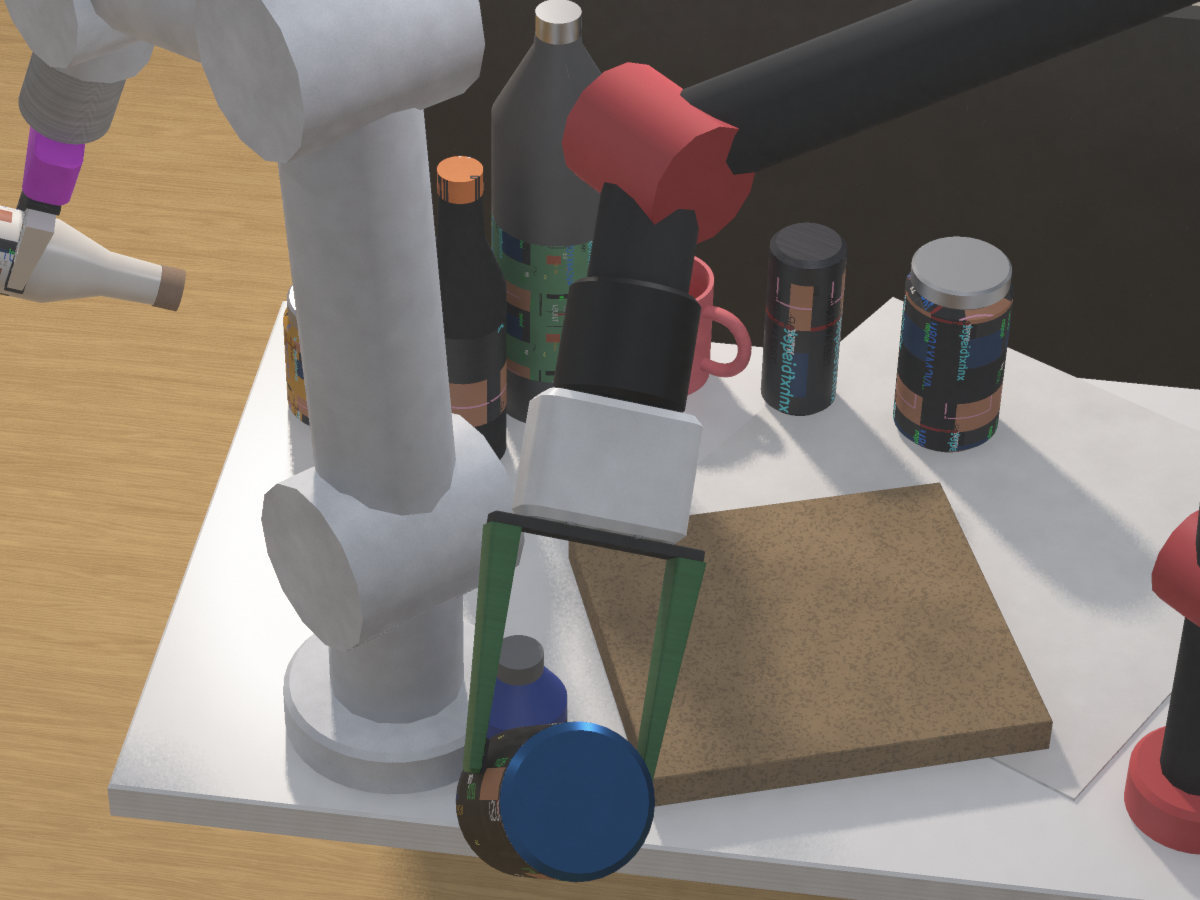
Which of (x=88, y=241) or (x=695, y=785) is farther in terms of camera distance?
(x=88, y=241)

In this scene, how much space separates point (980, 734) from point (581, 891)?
849mm

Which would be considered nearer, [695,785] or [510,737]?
[510,737]

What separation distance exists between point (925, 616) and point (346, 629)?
399 millimetres

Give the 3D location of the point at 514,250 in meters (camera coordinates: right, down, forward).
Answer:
(-0.058, -0.134, 2.197)

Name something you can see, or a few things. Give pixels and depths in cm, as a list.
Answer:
- bottle (471, 302): 215.2 cm

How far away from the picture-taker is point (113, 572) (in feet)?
10.20

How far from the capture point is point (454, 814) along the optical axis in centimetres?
198.7

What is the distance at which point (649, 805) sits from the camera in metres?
1.52

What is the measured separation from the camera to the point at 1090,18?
1570 millimetres

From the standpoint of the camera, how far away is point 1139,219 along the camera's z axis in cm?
256.8

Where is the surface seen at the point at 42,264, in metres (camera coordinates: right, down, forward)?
(-0.384, -0.128, 2.246)

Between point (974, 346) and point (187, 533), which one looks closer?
point (974, 346)

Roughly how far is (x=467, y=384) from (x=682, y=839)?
381 millimetres

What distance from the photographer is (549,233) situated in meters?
2.18

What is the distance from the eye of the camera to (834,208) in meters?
2.60

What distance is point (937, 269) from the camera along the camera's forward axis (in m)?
2.19

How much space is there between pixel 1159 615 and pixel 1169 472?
5.91 inches
